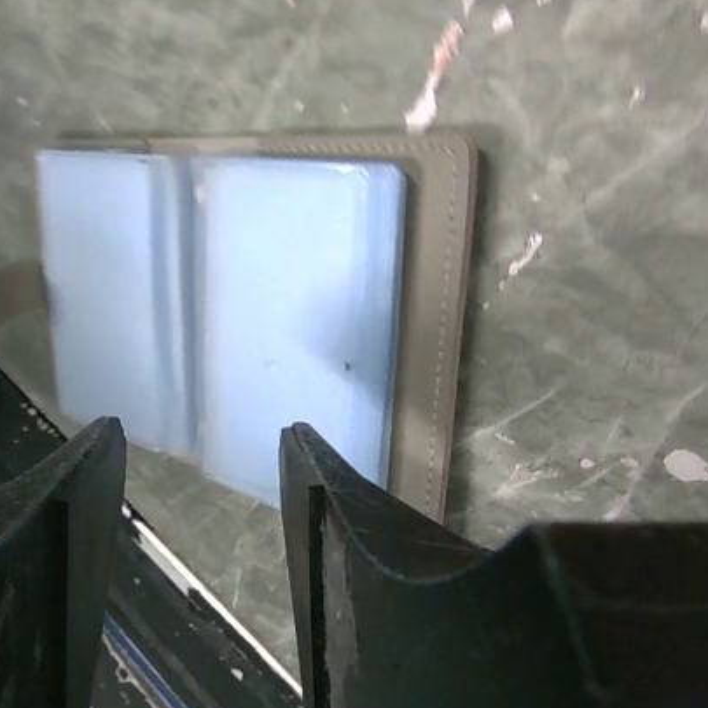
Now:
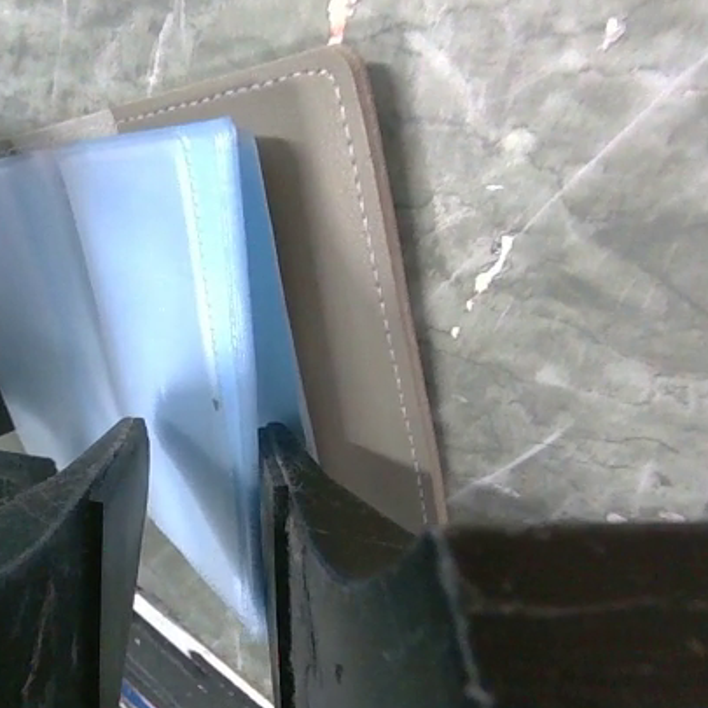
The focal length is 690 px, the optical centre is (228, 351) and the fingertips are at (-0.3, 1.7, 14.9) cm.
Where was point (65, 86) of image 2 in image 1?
[197, 79]
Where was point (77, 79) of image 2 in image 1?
[210, 74]
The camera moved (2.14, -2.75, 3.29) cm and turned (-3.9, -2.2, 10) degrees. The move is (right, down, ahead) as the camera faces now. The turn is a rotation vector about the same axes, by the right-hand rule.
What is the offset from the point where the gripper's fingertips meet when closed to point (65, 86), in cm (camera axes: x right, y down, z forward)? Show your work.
Same point in image 1: (197, 79)
Lens distortion: small
Without the rotation = (197, 79) rotated by (3.9, 2.2, -10) degrees = (171, 32)
Disparity in x = 171 - 65 = 106 px
Pixels from centre = 171 - 228 = -57 px
Depth = (focal length * move right - pixels from centre * move ahead) / disparity = (690 * 2.14 - (-57) * 3.29) / 106 = (1476.6 - (-187.53)) / 106 = 1664.13 / 106 = 15.7 cm
Right of the camera = (x - centre x) * depth / focal length = (65 - 228) * 15.7 / 690 = -3.7 cm
Down from the camera = (y - centre y) * depth / focal length = (86 - 351) * 15.7 / 690 = -6.0 cm
Offset = (right, down, depth) - fingertips = (-3.7, -6.0, 15.7) - (-0.3, 1.7, 14.9) = (-3.4, -7.7, 0.8) cm
Between the fingers? no
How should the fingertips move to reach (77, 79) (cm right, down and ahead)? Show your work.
Same point in image 1: (210, 74)
Lens distortion: small
Without the rotation = (210, 74) rotated by (3.9, 2.2, -10) degrees = (183, 24)
Disparity in x = 183 - 77 = 106 px
Pixels from centre = 183 - 228 = -45 px
Depth = (focal length * move right - pixels from centre * move ahead) / disparity = (690 * 2.14 - (-45) * 3.29) / 106 = (1476.6 - (-148.05)) / 106 = 1624.65 / 106 = 15.3 cm
Right of the camera = (x - centre x) * depth / focal length = (77 - 228) * 15.3 / 690 = -3.3 cm
Down from the camera = (y - centre y) * depth / focal length = (79 - 351) * 15.3 / 690 = -6.0 cm
Offset = (right, down, depth) - fingertips = (-3.3, -6.0, 15.3) - (-0.3, 1.7, 14.9) = (-3.0, -7.7, 0.4) cm
Between the fingers? no
